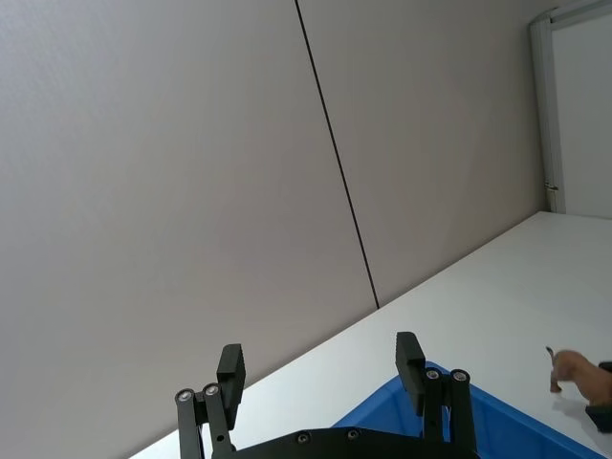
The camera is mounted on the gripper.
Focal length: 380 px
> Pixel (340,207) is how far from the camera in centimeters? Return JSON.
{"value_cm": 56.0}
> Where along the depth axis is the lion doll at (579,367), counting from the camera in centimeters? Return JSON.
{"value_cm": 31.7}
> From this vantage point, how far off is pixel (542,25) in centimeters? Return JSON.
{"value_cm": 64.4}
> Okay, pixel (295,83) versus pixel (61,163): which one's closer to the camera? Return JSON.
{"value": "pixel (61,163)"}
> Tell me the distance between the camera and pixel (167,257). [centimeters] Return JSON.
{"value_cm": 45.6}
> What's the depth to pixel (348,87) in centimeters? Return JSON.
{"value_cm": 53.4}
> i need the depth for pixel (168,19)
[centimeters] Return JSON.
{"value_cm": 41.7}
> If you measured straight from pixel (168,19) to the lion doll at (579,367) with a ruler, what would you get in centimeters? Return JSON.
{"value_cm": 53.1}
